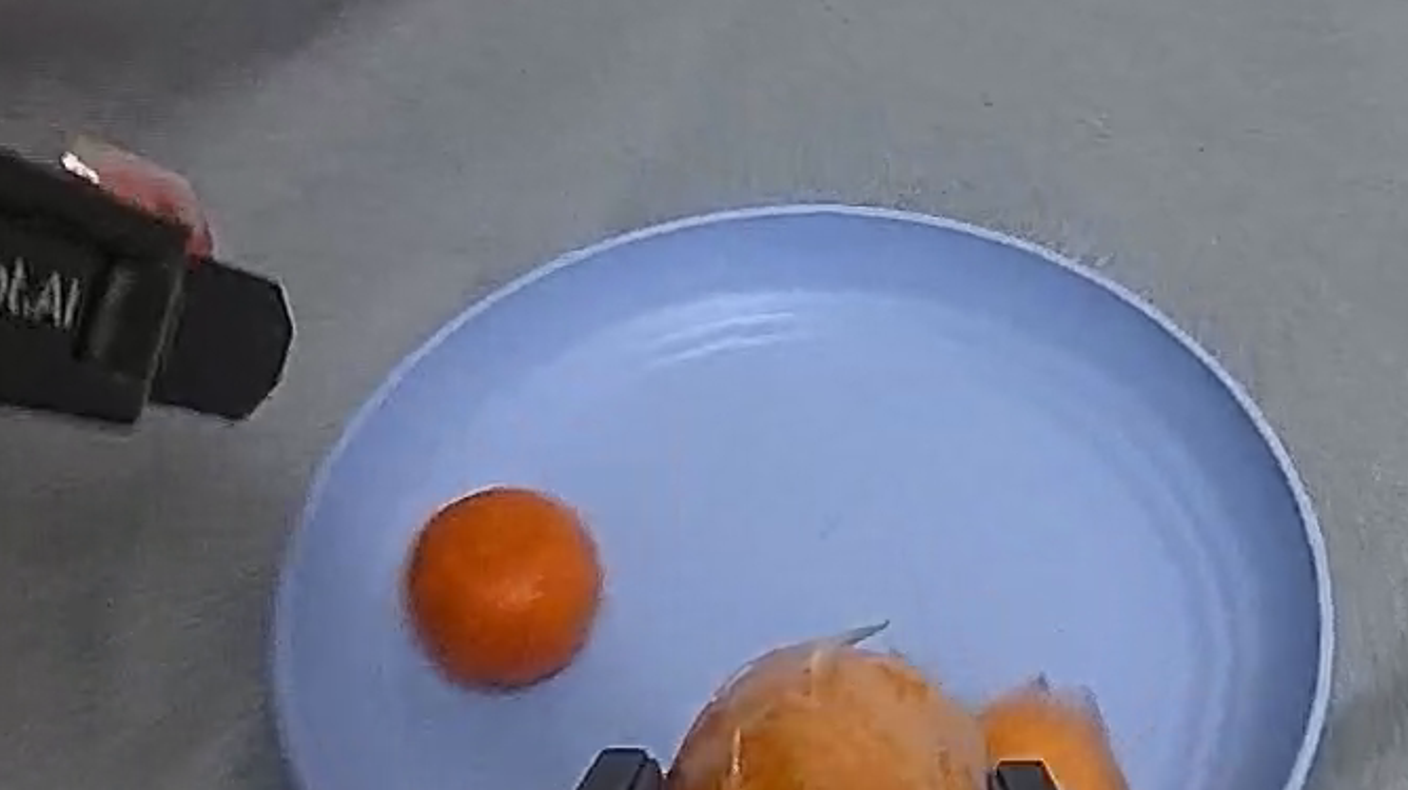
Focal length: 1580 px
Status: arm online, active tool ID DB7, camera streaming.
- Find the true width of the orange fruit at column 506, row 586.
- about 41 millimeters
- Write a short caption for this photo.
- Gripper reaching over a plate of fruit
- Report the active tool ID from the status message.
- The active tool ID is DB7.
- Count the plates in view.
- There is one plate.
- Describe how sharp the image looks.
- The image is somewhat soft and blurry, with smeared fine detail.
